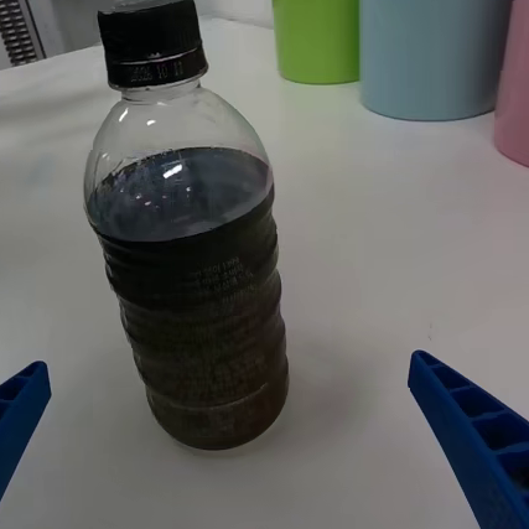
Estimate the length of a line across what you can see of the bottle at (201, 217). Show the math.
True size ≈ 6.2 cm
Edges: (103, 250), (274, 194)
Size in pixels = √((274 − 103)² + (250 − 194)²) = 180 px
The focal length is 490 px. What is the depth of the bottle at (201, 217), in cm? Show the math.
Depth = focal length × true size / size in pixels = 490 × 6.2 / 180 = 16.9 cm
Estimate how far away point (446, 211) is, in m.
0.357
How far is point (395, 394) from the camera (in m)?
0.233
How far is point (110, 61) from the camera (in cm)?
14.6
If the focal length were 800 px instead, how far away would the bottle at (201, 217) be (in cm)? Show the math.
Depth = focal length × true size / size in pixels = 800 × 6.2 / 180 = 27.6 cm
